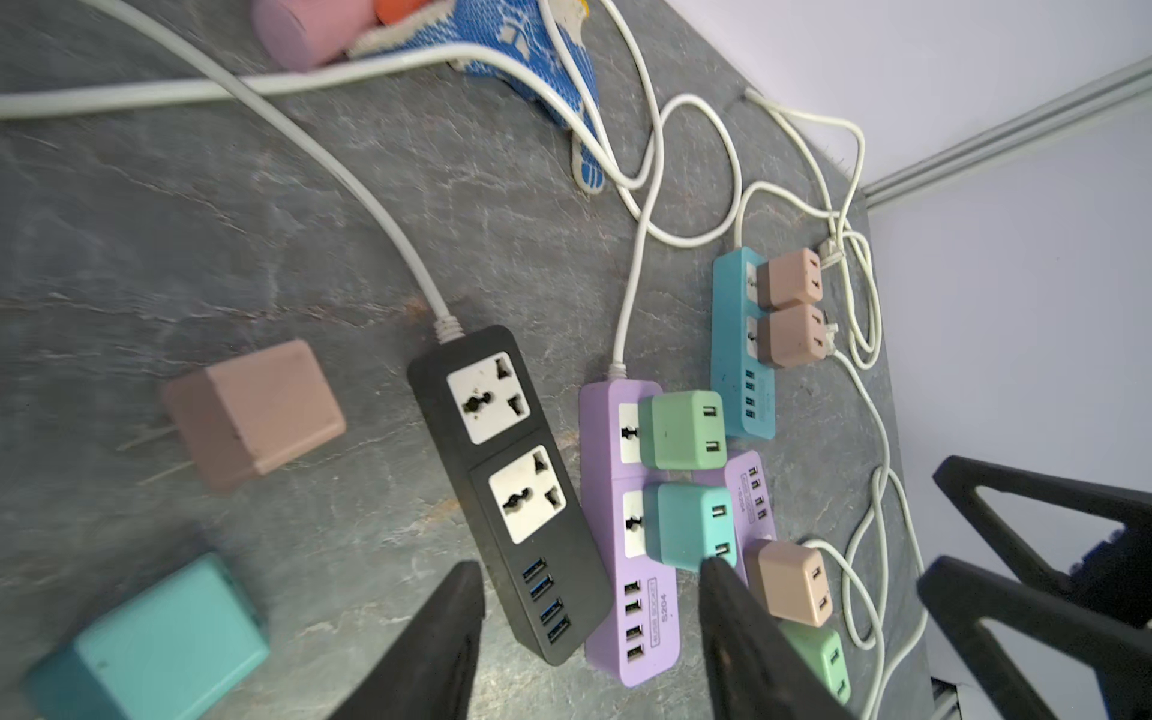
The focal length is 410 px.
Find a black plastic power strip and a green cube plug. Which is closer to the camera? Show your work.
Black plastic power strip: at (498, 452), depth ≈ 19.8 cm
Green cube plug: at (683, 429), depth ≈ 22.4 cm
Comparison: 19.8 < 22.4
Closer to the camera: black plastic power strip
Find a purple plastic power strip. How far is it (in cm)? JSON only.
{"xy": [648, 617], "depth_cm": 23.6}
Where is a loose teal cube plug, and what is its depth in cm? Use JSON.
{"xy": [149, 648], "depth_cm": 12.7}
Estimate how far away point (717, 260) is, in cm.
38.4
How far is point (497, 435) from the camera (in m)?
0.199
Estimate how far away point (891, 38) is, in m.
0.484
